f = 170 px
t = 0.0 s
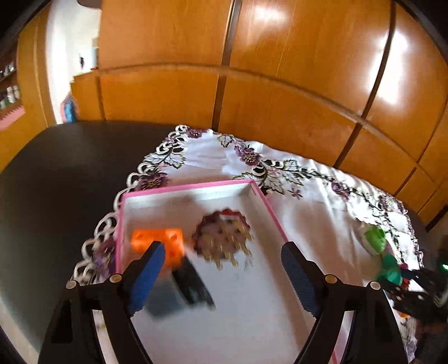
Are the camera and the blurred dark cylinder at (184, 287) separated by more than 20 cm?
no
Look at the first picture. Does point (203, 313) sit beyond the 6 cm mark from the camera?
yes
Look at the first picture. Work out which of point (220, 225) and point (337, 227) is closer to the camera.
point (220, 225)
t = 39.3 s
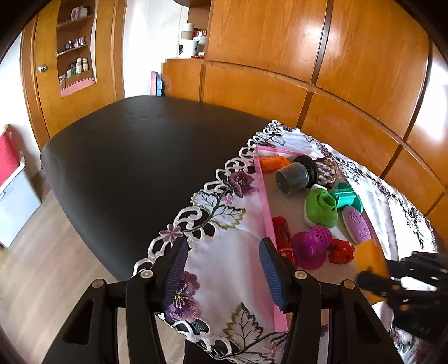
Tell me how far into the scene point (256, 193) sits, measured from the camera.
26.3 cm
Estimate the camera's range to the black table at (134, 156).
30.1 cm
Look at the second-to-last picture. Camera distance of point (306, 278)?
7.2 cm
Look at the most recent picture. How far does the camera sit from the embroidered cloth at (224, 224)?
21.8 cm
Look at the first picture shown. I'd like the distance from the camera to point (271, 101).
35.3 cm
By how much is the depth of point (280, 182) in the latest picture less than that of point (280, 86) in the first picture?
6.4 cm
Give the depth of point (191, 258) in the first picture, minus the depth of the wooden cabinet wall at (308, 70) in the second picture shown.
-18.2 cm
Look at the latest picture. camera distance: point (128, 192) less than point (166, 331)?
yes
